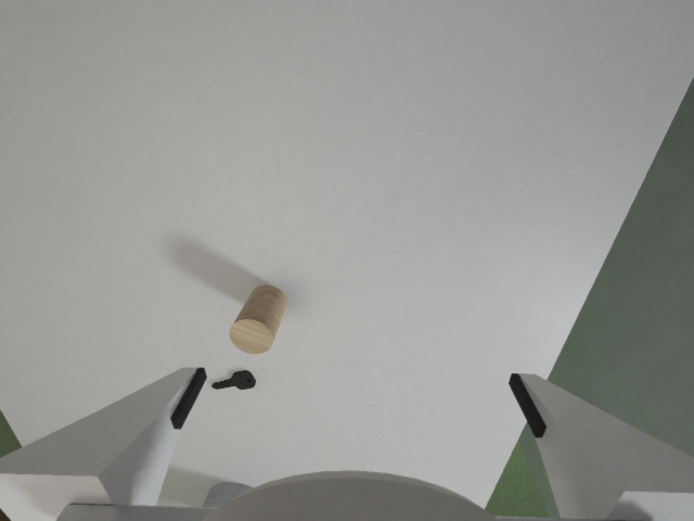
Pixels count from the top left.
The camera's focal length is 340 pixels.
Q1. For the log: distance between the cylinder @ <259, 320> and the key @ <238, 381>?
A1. About 11.7 centimetres

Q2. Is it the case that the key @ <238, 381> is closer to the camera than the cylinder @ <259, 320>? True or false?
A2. False

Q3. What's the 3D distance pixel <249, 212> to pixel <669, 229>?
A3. About 53.8 centimetres

